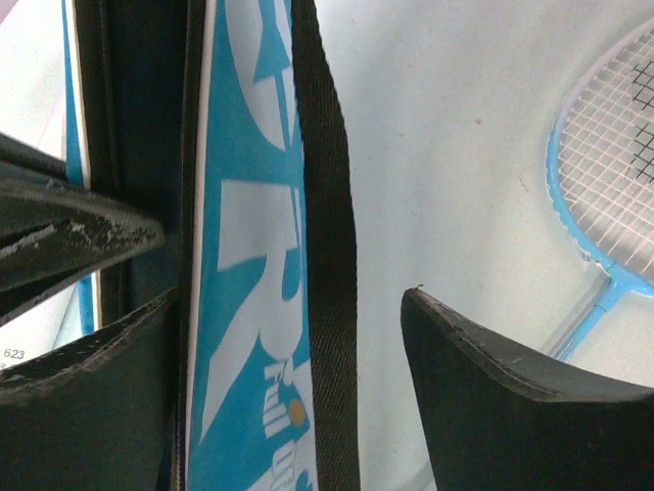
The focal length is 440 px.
What's the range from the camera to the racket? Answer in a sentence.
=> That's 0.30 metres.
Tell me whether the racket is left or right of the end effector. Answer in a sentence.
=> For the racket, it's right.
